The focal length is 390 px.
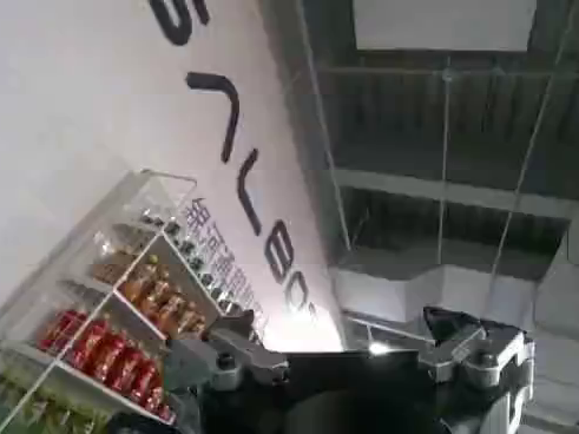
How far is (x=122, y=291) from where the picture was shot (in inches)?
43.01

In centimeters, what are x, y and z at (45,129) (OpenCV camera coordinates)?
(-67.1, -24.2, 114.0)

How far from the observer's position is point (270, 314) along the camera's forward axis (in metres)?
2.852

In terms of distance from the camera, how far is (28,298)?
43.67 inches

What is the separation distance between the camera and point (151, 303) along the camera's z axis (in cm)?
114.9

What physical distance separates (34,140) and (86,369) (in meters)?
0.627

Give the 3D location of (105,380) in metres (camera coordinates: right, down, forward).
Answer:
(-0.463, 0.414, 1.019)

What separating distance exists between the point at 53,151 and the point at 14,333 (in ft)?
1.641

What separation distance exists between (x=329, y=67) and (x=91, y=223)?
1560mm

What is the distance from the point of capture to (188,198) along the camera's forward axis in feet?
4.995

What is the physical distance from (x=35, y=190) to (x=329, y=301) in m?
3.126

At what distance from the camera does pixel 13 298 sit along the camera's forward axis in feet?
3.658

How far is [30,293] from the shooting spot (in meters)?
1.116

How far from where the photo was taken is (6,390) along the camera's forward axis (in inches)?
38.08

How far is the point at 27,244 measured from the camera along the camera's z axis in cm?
113.5

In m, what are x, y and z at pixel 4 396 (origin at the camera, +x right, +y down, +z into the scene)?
(-0.658, 0.416, 0.951)

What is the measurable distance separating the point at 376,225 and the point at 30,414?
351.5 centimetres
